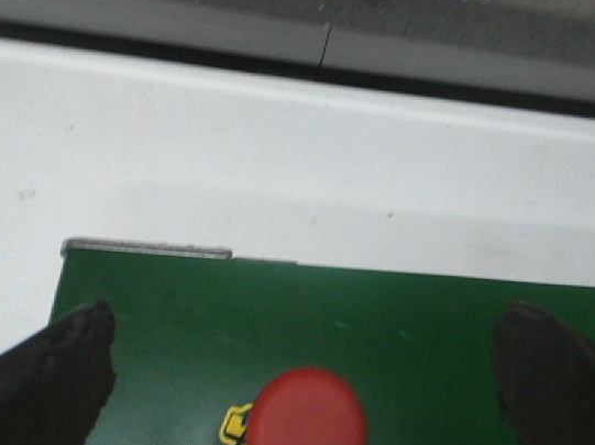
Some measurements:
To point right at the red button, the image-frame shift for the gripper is down.
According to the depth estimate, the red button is 15.7 cm from the camera.
